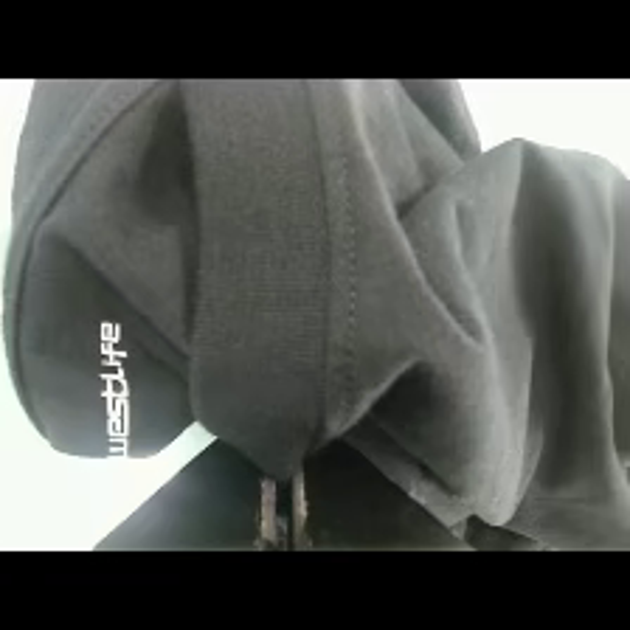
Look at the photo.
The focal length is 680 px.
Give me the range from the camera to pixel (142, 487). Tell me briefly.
In camera coordinates, pixel (142, 487) has a depth of 19.6cm.
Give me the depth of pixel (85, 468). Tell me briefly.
The camera sees pixel (85, 468) at a depth of 18.2cm.
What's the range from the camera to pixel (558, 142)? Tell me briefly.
The distance from the camera to pixel (558, 142) is 31.6cm.
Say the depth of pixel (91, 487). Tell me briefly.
The z-distance from the camera to pixel (91, 487) is 18.5cm.
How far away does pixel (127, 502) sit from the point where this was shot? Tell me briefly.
Seen from the camera, pixel (127, 502) lies at a depth of 19.5cm.
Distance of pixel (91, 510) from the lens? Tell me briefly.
The camera is separated from pixel (91, 510) by 18.7cm.
